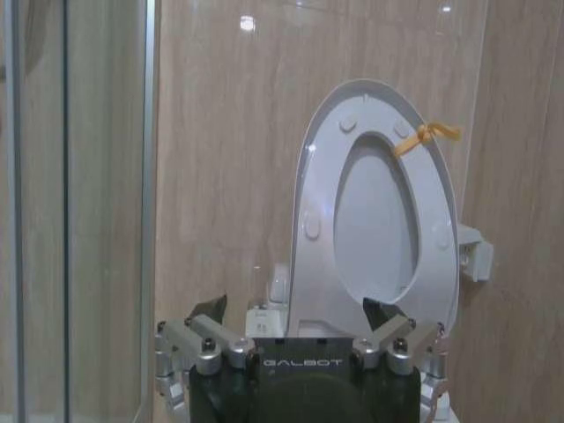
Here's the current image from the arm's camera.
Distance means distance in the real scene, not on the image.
Going straight from point (194, 243) to point (141, 282) covers 18 cm.
The picture puts point (504, 243) at a depth of 83 cm.
Along the camera's viewing axis, point (241, 201) is 91 cm out.
